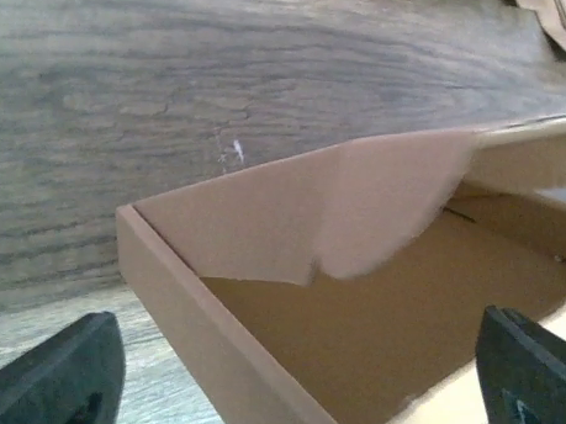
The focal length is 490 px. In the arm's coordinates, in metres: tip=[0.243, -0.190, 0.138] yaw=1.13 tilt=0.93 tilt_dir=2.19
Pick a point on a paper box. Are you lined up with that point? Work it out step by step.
Paper box: at (301, 312)
Going straight down, the gripper lands at: (231, 338)
Gap right in the picture ≈ 0.059 m
Gap up in the picture ≈ 0.009 m
Picture right, in the arm's axes = (cos(yaw), sin(yaw)) = (cos(1.13), sin(1.13)) = (0.427, 0.904)
Picture up, in the arm's axes = (-sin(yaw), cos(yaw)) = (-0.904, 0.427)
Move = gap right · picture right + gap up · picture up = 0.059 · (0.427, 0.904) + 0.009 · (-0.904, 0.427) = (0.017, 0.057) m
Target = tip + move = (0.243, -0.190) + (0.017, 0.057) = (0.260, -0.133) m
Distance to move = √(0.017² + 0.057²) = 0.059 m
Lined up (within 0.02 m)? 0.059 ≥ 0.02, so no
